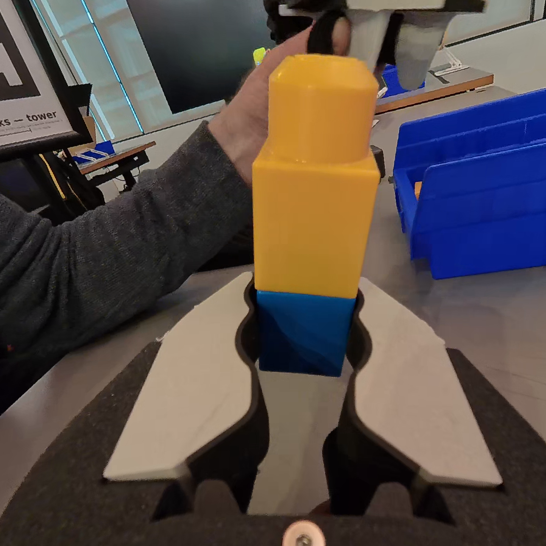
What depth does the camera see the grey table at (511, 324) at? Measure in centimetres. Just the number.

22.5

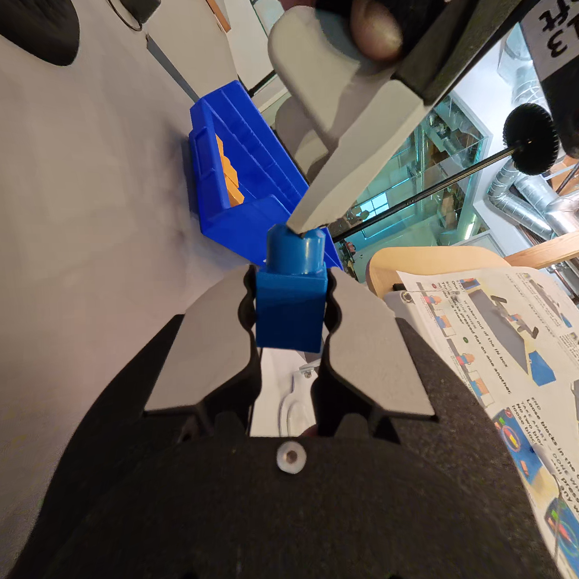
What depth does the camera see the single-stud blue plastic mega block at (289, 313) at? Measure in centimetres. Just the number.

11.1

